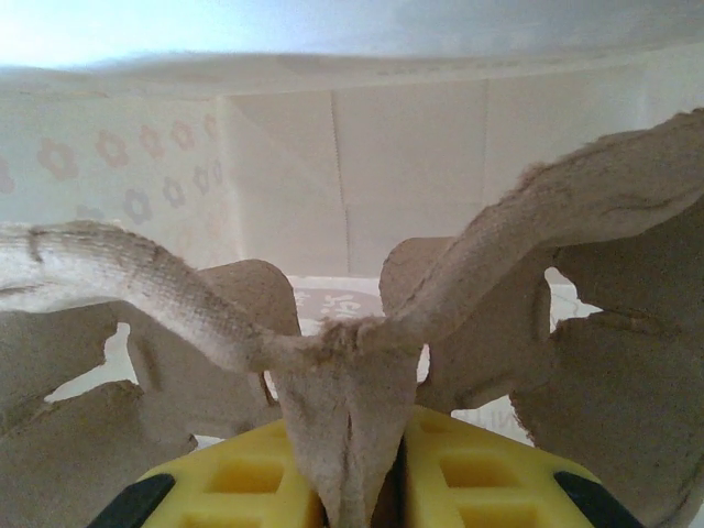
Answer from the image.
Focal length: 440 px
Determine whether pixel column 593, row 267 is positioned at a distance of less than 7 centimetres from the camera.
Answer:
no
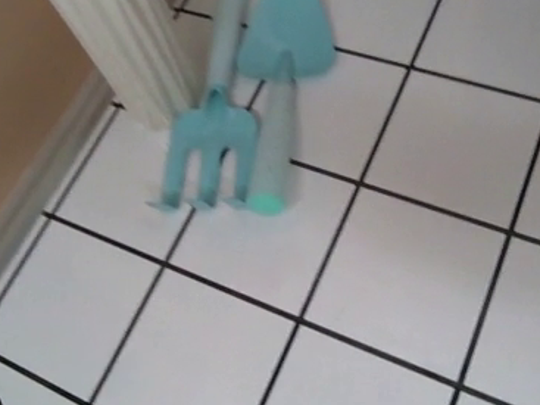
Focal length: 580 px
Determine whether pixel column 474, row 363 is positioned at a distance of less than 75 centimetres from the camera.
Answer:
yes
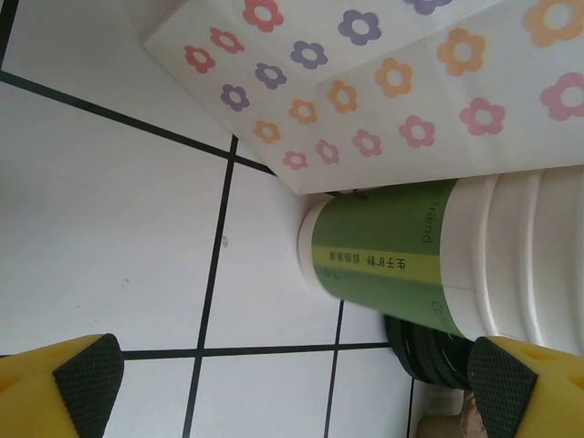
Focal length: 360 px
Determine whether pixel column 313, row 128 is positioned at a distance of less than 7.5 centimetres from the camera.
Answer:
no
